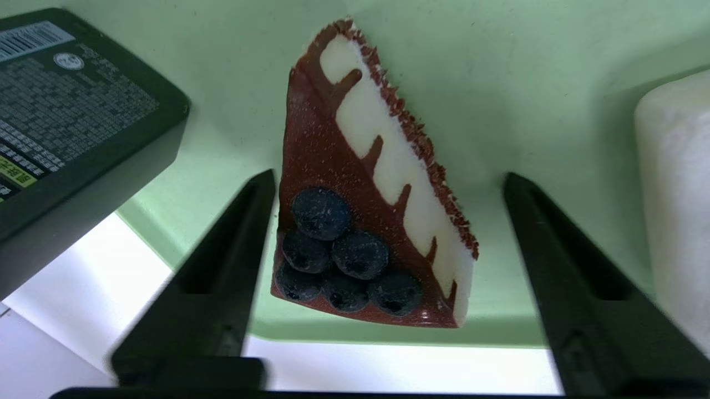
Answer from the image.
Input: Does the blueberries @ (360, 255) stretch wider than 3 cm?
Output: Nope
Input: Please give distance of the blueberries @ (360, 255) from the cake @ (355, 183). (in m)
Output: 0.02 m
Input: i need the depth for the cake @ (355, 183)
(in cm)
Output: 9 cm
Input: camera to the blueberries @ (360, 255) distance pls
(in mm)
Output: 96 mm
